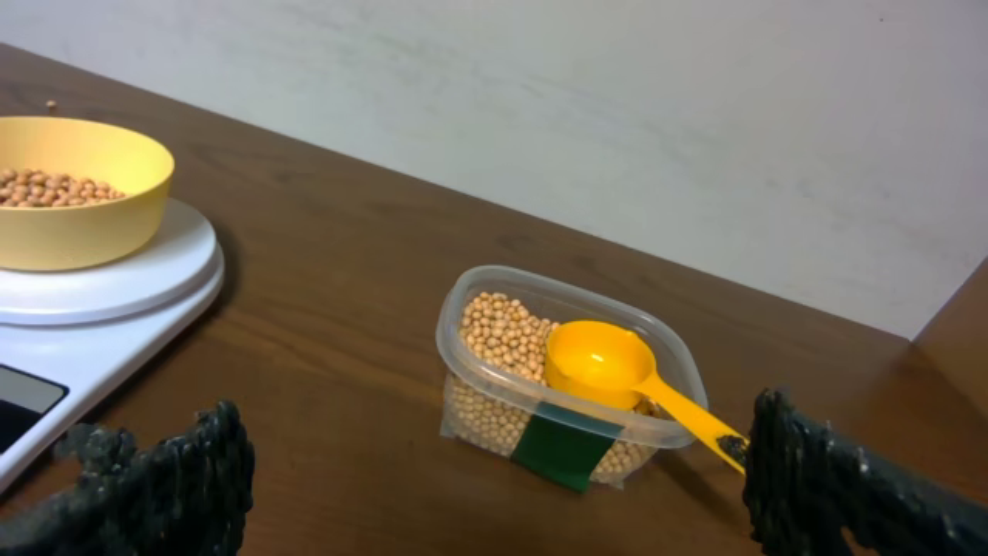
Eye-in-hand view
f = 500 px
Query: Robot hand: nearer to the white scale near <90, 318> or to the yellow scoop near <602, 369>?
Result: yellow scoop
Query: How far apart are the fingertips and the pale yellow bowl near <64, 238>? (Unit: m) Just the number.
Result: 0.266
